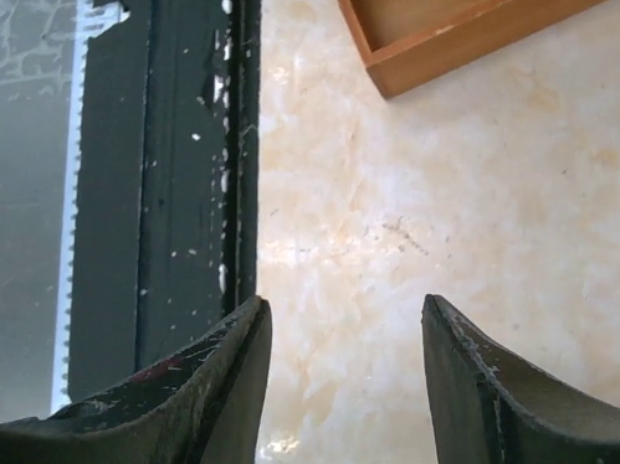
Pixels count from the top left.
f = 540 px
pixel <387, 356> camera range (inches): 12.1
pixel <511, 170> depth estimate (inches): 11.7
3D distance between pixel <387, 356> and pixel <81, 366> (inches): 8.2
pixel <235, 439> observed depth (inches): 4.1
